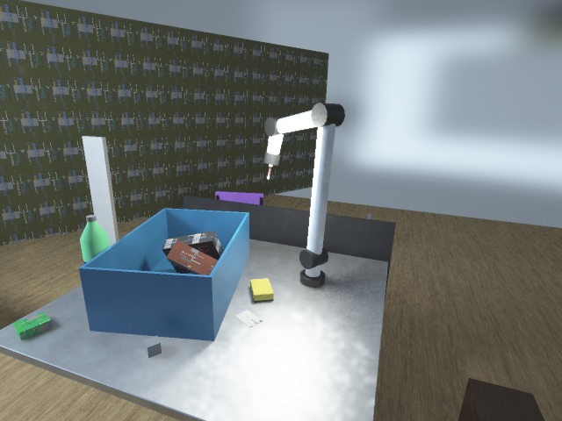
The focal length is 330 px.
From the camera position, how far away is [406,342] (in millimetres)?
2339

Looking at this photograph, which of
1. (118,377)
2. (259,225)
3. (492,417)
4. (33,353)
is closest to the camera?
(118,377)

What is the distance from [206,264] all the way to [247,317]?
0.786ft

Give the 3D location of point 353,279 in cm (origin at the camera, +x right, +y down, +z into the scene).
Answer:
(30.6, 29.1, 139.7)

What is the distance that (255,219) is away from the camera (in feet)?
5.795

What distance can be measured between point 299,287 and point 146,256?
25.41 inches

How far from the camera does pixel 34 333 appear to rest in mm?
1017

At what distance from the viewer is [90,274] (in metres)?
0.978

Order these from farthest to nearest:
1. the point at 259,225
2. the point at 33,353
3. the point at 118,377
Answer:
the point at 259,225, the point at 33,353, the point at 118,377

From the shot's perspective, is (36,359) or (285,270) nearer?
(36,359)

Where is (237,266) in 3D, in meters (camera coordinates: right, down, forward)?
(-0.172, 0.221, 1.308)

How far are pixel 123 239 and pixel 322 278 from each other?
76.7cm

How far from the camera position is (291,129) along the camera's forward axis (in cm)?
132.2

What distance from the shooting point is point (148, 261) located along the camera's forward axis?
54.84 inches

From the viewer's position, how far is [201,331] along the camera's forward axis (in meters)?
1.006

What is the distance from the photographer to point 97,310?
3.331 feet

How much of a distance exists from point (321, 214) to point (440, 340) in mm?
1752

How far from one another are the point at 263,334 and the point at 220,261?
26.9cm

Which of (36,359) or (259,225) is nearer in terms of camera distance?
(36,359)

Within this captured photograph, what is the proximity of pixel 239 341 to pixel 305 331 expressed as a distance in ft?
0.701

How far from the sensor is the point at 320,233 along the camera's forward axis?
127.6cm

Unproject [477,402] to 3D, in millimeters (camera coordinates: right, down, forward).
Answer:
(752, 735, 1267)

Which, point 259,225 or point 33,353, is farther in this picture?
point 259,225
